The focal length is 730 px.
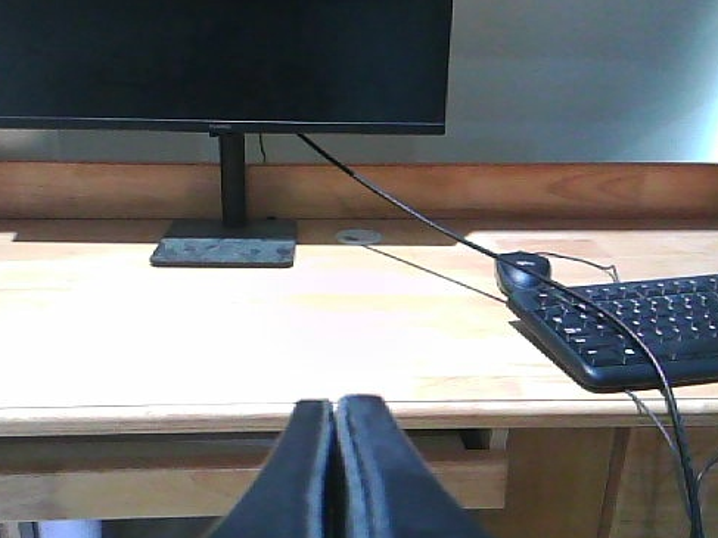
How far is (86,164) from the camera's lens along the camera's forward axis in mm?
1017

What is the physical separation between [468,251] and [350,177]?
8.56 inches

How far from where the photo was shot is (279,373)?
2.075 feet

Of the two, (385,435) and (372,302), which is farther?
(372,302)

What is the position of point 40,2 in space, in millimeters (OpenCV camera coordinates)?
(-351, -295, 803)

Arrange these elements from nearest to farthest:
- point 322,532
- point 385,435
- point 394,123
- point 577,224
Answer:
point 322,532
point 385,435
point 394,123
point 577,224

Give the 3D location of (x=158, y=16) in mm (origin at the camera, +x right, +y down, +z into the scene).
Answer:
(-225, -284, 819)

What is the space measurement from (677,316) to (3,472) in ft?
1.99

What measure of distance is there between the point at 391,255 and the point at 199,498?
0.41m

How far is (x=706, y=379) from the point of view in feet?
2.09

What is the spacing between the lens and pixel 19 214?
103.0cm

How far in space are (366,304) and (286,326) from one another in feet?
0.32

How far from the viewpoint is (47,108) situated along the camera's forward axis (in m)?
0.84

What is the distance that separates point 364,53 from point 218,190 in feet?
1.03

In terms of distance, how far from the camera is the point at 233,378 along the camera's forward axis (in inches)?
24.48

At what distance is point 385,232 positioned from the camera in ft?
3.33

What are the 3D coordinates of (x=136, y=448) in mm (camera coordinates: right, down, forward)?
(-186, 151, 610)

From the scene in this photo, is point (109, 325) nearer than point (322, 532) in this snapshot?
No

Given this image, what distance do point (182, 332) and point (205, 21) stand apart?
14.29 inches

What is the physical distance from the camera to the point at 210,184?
3.399 feet

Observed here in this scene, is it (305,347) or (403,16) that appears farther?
(403,16)

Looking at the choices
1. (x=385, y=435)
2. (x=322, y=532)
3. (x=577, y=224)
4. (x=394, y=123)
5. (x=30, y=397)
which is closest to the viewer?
(x=322, y=532)

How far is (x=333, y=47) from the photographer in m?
0.84
